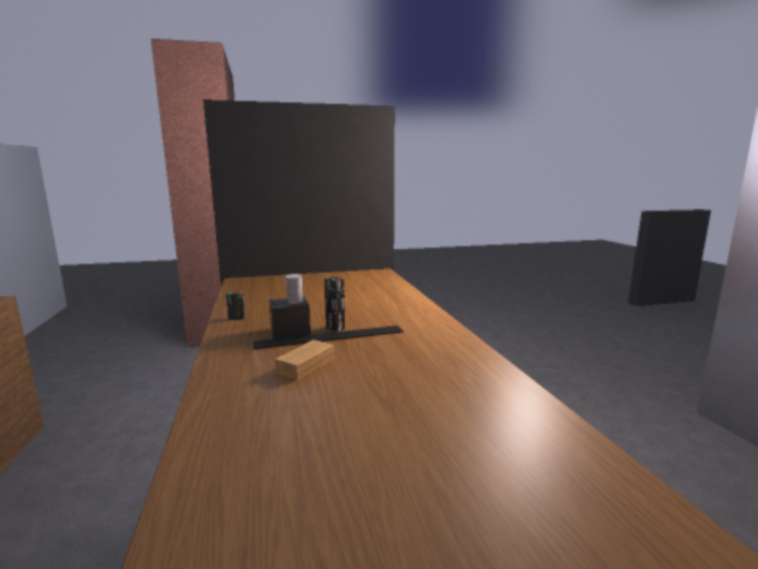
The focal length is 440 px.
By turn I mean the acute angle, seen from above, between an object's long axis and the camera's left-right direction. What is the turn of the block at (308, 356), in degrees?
58°

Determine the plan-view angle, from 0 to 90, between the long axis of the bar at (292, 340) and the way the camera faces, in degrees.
73°

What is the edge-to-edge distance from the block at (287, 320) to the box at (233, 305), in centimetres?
8.8 centimeters

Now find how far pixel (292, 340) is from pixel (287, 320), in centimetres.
3.9 centimeters

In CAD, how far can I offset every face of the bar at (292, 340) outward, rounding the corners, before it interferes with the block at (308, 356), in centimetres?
4.6 centimeters

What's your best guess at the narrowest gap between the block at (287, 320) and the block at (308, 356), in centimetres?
8.9 centimeters

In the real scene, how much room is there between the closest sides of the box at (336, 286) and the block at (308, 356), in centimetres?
10.7 centimeters

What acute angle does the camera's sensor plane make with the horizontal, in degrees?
75°

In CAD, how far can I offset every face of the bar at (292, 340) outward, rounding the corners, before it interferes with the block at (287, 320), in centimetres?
0.9 centimeters

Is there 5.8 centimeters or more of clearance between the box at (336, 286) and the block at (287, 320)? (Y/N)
N

